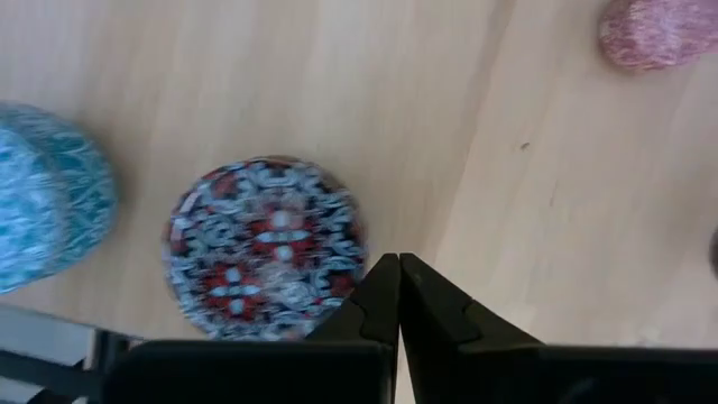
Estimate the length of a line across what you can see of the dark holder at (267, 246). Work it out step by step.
Actual span ≈ 6.0 cm
Edges: (164, 248), (366, 248)
Apparent span = 366 − 164 = 202 px
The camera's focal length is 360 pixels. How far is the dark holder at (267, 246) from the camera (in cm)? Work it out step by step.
Depth = focal length × actual span / apparent span = 360 × 6.0 / 202 = 10.7 cm
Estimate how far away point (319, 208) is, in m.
0.10
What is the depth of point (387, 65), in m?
0.14
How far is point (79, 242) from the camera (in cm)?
12.0
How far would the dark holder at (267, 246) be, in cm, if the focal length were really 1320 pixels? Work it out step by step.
Depth = focal length × actual span / apparent span = 1320 × 6.0 / 202 = 39.2 cm
